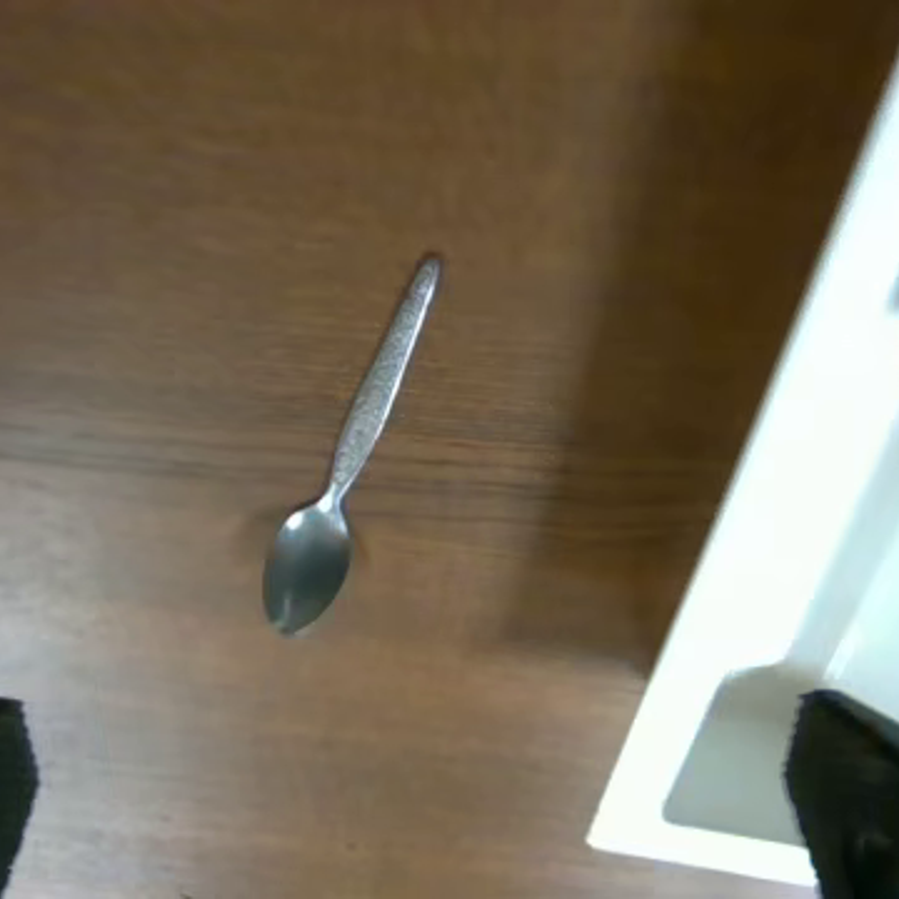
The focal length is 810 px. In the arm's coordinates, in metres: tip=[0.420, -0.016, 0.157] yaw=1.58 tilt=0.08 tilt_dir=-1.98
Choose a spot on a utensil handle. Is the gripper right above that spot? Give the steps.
Utensil handle: at (378, 388)
Spot straight below the gripper: (458, 339)
Gap right in the picture: about -0.024 m
Gap up in the picture: about -0.017 m
Picture right, in the arm's axes = (cos(yaw), sin(yaw)) = (cos(1.58), sin(1.58)) = (-0.009, 1.000)
Picture up, in the arm's axes = (-sin(yaw), cos(yaw)) = (-1.000, -0.009)
Move = gap right * picture right + gap up * picture up = -0.024 * (-0.009, 1.000) + (-0.017) * (-1.000, -0.009) = (0.017, -0.024) m
Goal = tip + move = (0.420, -0.016) + (0.017, -0.024) = (0.437, -0.040) m
Distance to move = sqrt(0.017^2 + (-0.024)^2) = 0.029 m
Lined up (within 0.02 m)? 0.029 >= 0.02, so no
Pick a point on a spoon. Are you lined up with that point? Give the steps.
Spoon: at (310, 550)
Spot straight below the gripper: (458, 339)
Gap right in the picture: about -0.049 m
Gap up in the picture: about -0.077 m
Picture right, in the arm's axes = (cos(yaw), sin(yaw)) = (cos(1.58), sin(1.58)) = (-0.009, 1.000)
Picture up, in the arm's axes = (-sin(yaw), cos(yaw)) = (-1.000, -0.009)
Move = gap right * picture right + gap up * picture up = -0.049 * (-0.009, 1.000) + (-0.077) * (-1.000, -0.009) = (0.077, -0.048) m
Goal = tip + move = (0.420, -0.016) + (0.077, -0.048) = (0.497, -0.064) m
Distance to move = sqrt(0.077^2 + (-0.048)^2) = 0.091 m
Lined up (within 0.02 m)? 0.091 >= 0.02, so no
